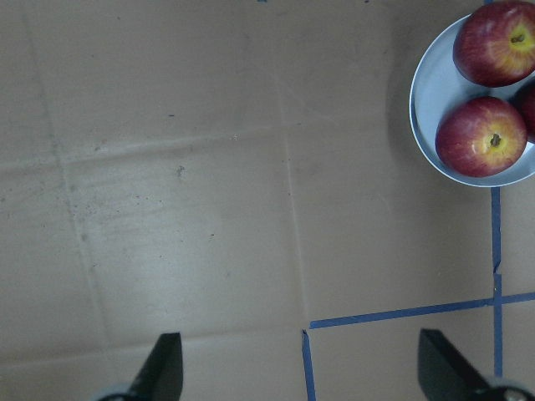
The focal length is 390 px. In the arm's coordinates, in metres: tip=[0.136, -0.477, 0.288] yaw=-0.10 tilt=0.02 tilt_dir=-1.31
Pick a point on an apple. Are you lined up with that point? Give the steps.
Apple: at (481, 135)
Going straight down, the gripper lands at: (280, 221)
Error right in the image ≈ 0.188 m
Error up in the image ≈ 0.090 m
Image right, in the arm's axes = (cos(yaw), sin(yaw)) = (cos(-0.10), sin(-0.10)) = (0.995, -0.100)
Image up, in the arm's axes = (-sin(yaw), cos(yaw)) = (0.100, 0.995)
Move = error right · image right + error up · image up = 0.188 · (0.995, -0.100) + 0.090 · (0.100, 0.995) = (0.196, 0.071) m
Goal = tip + move = (0.136, -0.477) + (0.196, 0.071) = (0.332, -0.406) m
Length of the move = √(0.196² + 0.071²) = 0.208 m
Lined up (within 0.02 m)? 0.208 ≥ 0.02, so no
